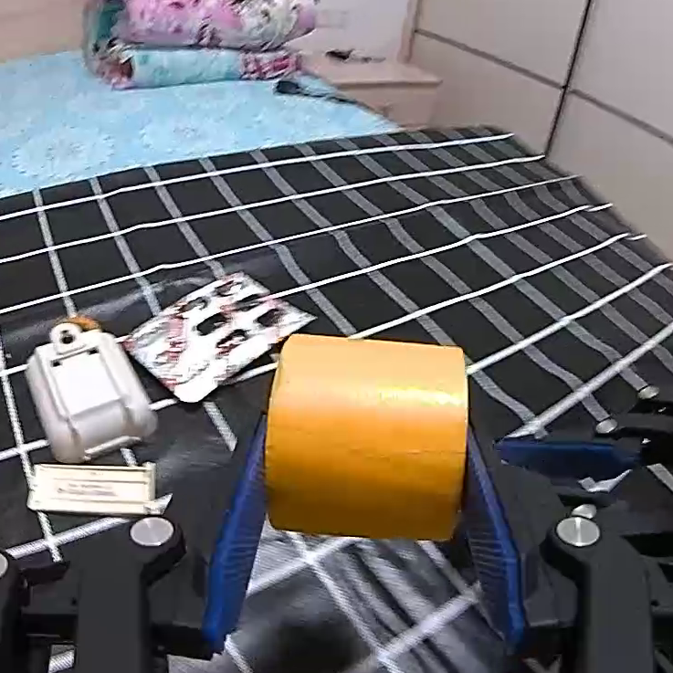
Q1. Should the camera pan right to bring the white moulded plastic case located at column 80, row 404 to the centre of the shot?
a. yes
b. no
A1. b

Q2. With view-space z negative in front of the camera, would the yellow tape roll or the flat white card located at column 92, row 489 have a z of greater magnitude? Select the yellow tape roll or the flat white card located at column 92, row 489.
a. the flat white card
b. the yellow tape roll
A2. a

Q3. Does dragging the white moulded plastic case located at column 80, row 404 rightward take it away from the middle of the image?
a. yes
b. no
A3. b

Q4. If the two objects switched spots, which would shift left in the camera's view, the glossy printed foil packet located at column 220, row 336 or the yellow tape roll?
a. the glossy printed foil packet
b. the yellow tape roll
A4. b

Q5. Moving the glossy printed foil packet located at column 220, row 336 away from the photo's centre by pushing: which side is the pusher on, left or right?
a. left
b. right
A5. b

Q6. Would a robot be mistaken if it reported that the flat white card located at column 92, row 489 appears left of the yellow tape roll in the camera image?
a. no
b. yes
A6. a

